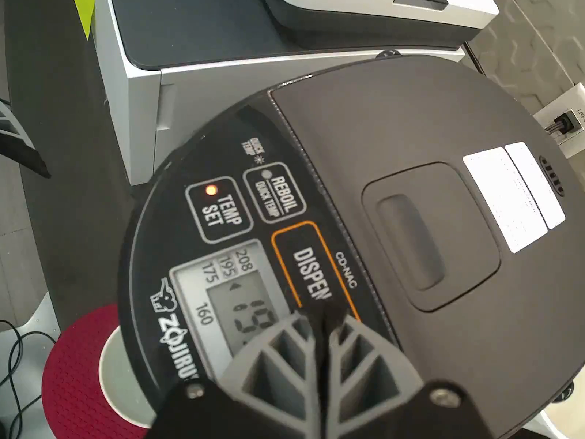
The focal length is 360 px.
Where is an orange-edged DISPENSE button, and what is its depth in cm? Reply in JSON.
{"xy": [300, 247], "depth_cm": 12.8}
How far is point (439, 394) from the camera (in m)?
0.07
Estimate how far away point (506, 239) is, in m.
0.17
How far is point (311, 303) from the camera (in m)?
0.12
